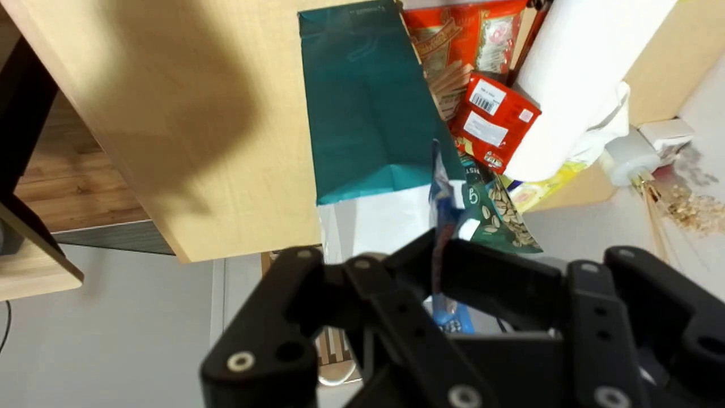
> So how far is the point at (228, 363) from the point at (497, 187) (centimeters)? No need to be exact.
63 cm
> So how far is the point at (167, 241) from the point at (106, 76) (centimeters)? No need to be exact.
33 cm
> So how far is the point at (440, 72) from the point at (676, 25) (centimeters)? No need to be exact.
35 cm
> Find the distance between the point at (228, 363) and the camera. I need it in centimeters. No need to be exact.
9 cm
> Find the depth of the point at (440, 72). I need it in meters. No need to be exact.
0.53 m
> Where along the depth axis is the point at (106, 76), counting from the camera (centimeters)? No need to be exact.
47 cm
